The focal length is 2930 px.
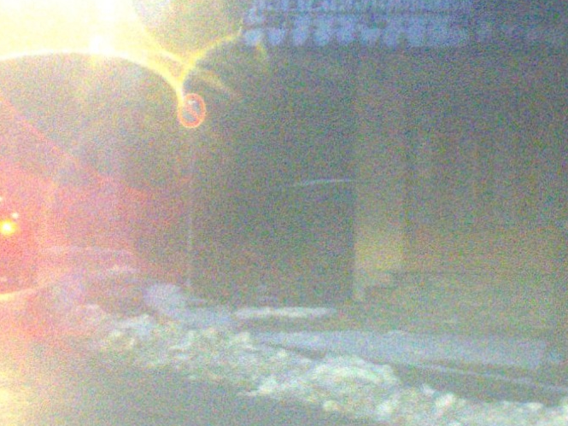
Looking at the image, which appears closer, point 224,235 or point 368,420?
point 368,420

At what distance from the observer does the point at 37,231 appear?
48982 mm

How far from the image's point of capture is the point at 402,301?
30712 mm

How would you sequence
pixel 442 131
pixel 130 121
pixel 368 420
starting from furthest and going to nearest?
pixel 130 121 > pixel 442 131 > pixel 368 420

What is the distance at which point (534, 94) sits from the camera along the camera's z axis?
32140 mm

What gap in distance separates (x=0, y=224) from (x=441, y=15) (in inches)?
767

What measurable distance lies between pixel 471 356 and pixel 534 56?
260 inches

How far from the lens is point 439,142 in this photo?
32.3 m

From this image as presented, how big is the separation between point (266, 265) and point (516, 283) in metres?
5.86

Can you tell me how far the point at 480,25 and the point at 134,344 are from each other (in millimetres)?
5436

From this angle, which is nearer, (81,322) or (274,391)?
(274,391)

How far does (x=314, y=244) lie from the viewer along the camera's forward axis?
36534 mm

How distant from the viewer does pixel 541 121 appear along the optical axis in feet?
105

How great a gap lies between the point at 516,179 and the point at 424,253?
1.29 meters

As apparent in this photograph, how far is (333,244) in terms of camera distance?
120ft

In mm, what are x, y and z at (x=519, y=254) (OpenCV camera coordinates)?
(2576, 450, 32159)

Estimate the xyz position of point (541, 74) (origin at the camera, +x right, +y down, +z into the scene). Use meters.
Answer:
(2.79, -1.50, 32.05)

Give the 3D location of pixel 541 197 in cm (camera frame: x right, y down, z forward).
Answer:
(281, -17, 3216)

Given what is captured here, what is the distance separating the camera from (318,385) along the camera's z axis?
23.1 metres

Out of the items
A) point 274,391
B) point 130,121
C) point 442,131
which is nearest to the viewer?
point 274,391

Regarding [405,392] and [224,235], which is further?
[224,235]

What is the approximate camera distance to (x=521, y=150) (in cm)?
3225

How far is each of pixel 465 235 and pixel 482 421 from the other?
41.9 feet
